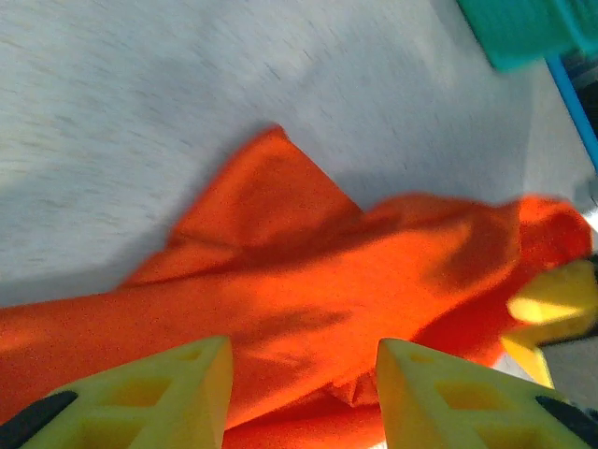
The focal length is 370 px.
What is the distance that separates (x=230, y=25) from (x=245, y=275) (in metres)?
0.221

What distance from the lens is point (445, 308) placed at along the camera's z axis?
0.275 meters

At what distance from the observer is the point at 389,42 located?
0.407 m

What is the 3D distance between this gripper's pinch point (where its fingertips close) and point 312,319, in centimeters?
14.2

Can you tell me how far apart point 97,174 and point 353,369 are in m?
0.215

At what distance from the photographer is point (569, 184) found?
524 mm

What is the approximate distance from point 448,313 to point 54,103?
34.1cm

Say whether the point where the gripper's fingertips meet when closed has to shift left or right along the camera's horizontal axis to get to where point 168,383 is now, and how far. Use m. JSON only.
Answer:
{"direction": "left", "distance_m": 0.026}

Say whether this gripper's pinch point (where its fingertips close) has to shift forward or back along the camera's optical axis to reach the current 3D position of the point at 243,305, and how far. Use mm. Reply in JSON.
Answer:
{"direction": "forward", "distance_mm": 135}

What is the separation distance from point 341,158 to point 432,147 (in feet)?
0.416

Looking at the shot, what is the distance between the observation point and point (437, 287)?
27.4 cm

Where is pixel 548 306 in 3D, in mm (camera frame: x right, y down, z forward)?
(181, 60, 260)

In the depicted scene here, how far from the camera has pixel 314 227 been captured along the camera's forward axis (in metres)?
0.278

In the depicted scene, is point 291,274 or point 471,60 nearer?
point 291,274

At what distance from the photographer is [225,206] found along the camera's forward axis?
260 millimetres

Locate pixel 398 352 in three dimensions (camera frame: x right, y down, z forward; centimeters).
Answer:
(2.2, 2.8, 7.9)

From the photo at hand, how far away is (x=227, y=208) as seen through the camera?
260 millimetres

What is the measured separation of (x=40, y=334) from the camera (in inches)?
7.50

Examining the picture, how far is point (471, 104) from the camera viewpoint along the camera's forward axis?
1.490 ft

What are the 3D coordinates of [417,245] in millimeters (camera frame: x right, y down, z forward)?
(86, 16, 264)

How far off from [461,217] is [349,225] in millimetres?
104

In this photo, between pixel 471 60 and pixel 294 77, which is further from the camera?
pixel 471 60

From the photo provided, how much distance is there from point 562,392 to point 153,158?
303mm

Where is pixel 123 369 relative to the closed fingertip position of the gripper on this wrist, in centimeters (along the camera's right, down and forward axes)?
(-3.6, -0.5, -2.1)

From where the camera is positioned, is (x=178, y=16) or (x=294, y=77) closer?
(x=178, y=16)

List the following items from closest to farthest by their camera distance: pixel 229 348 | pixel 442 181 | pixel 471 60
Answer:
pixel 229 348 < pixel 442 181 < pixel 471 60

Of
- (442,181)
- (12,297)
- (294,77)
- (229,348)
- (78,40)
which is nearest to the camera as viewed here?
(229,348)
